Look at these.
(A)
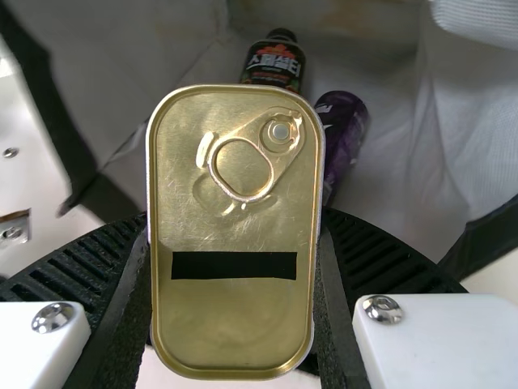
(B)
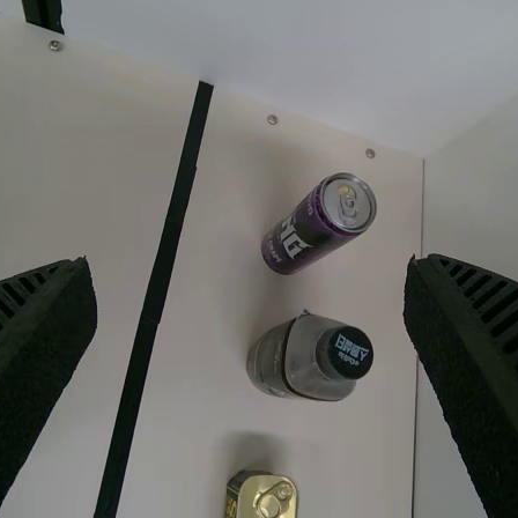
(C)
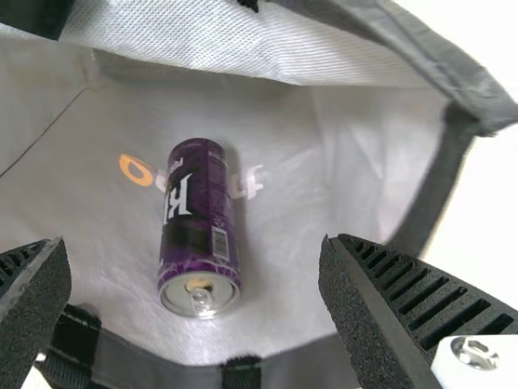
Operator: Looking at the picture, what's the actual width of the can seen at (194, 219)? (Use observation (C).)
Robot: 5.4 centimeters
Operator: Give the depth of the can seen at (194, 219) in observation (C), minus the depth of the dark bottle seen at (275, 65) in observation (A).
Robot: -4.3 centimeters
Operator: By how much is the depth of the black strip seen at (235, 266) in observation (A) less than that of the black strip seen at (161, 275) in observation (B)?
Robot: 36.1 centimeters
